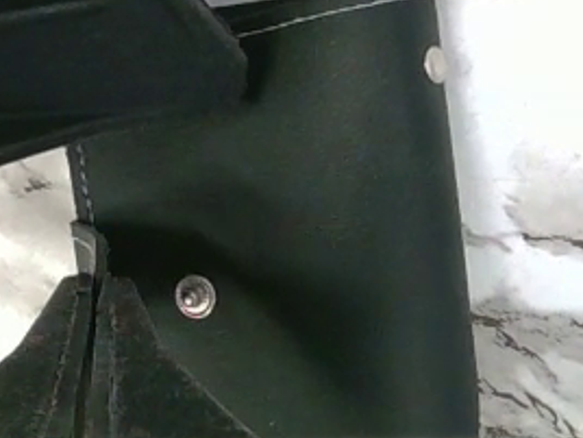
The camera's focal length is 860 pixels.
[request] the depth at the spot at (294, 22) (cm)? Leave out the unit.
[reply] 15.3
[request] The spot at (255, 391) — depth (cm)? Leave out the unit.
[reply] 17.1
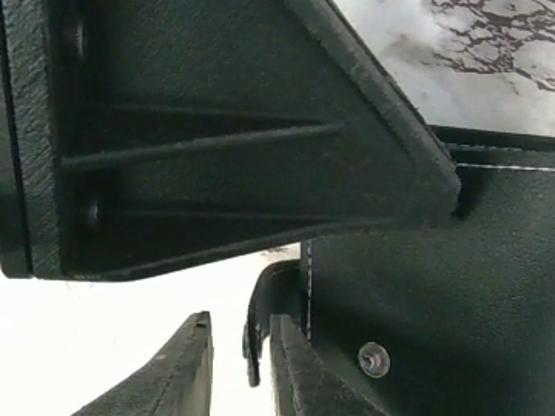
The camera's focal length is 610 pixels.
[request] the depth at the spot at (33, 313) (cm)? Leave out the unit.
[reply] 29.4
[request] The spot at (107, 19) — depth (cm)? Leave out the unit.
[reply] 8.9
